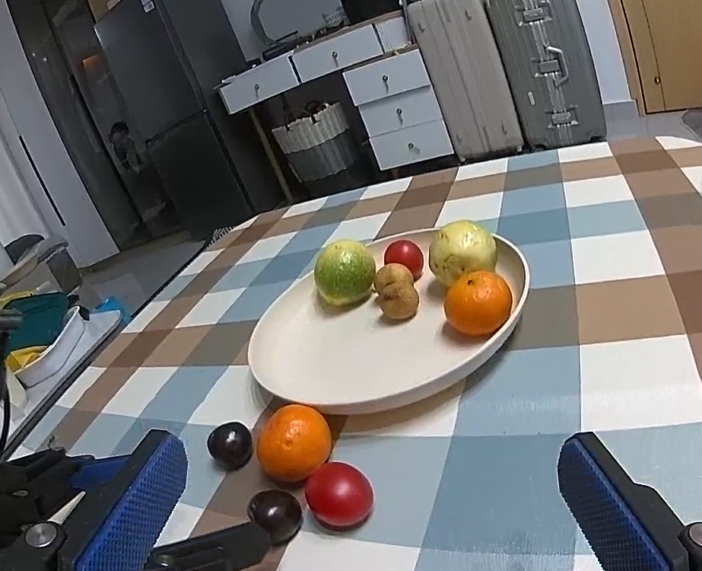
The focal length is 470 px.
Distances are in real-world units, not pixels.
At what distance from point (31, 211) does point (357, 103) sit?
284.8cm

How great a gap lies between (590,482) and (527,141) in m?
1.892

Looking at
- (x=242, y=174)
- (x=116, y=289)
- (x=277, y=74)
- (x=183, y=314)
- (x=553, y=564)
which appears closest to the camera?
(x=553, y=564)

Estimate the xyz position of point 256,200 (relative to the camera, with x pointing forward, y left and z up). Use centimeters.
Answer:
(236.2, 48.8, 44.0)

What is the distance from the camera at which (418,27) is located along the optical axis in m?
1.616

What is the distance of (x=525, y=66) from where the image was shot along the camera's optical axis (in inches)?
60.67

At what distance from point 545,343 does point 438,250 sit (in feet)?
0.314

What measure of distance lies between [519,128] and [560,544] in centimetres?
181.5

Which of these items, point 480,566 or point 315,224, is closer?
point 480,566

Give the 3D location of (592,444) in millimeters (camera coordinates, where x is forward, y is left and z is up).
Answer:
(96, -57, -37)

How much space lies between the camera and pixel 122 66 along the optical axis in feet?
6.866

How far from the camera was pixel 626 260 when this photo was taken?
0.289 meters

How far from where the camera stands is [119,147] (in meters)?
2.572

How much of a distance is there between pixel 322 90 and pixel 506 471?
2.380m

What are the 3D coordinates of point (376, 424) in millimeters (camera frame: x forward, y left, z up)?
(251, -14, -77)

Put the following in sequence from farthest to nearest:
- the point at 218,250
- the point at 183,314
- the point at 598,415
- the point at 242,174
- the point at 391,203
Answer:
the point at 242,174, the point at 218,250, the point at 391,203, the point at 183,314, the point at 598,415

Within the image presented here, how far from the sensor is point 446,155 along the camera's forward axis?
1.904 m

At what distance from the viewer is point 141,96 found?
2.166m

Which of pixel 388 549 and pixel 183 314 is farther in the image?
pixel 183 314

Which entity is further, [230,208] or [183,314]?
[230,208]

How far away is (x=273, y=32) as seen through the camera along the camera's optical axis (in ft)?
7.309

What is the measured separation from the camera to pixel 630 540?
0.219ft

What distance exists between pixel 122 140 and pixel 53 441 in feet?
8.713
